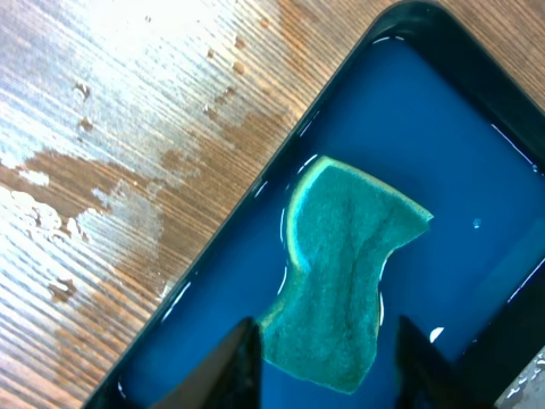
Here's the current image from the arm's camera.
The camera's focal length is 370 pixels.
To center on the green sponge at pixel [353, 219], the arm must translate right.
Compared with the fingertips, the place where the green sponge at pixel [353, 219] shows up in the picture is higher.
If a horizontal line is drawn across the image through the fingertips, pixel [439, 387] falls below it.
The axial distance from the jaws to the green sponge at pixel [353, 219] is 9.2 cm.
